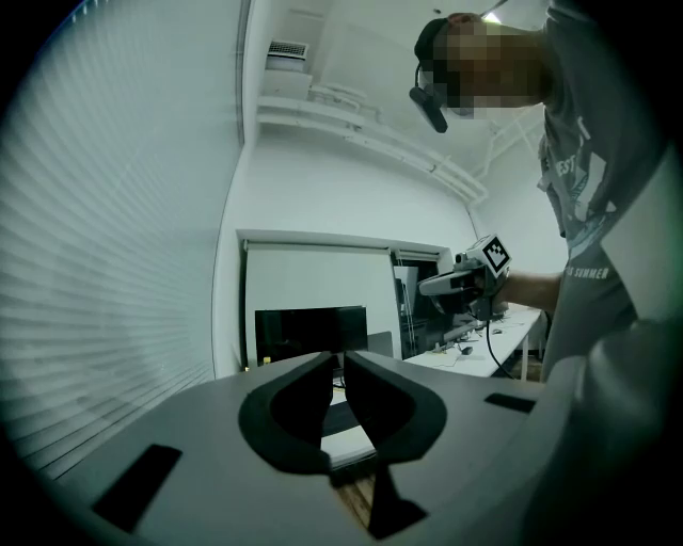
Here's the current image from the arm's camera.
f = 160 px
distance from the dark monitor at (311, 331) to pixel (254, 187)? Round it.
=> Best guess: 1.2 metres.
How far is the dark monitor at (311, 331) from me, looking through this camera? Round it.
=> Roughly 0.8 metres from the viewpoint.
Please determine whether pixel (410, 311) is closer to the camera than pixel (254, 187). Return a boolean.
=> False
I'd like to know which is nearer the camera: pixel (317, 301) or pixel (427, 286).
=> Pixel (427, 286).
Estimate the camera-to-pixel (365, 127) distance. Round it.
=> 1.3 metres.
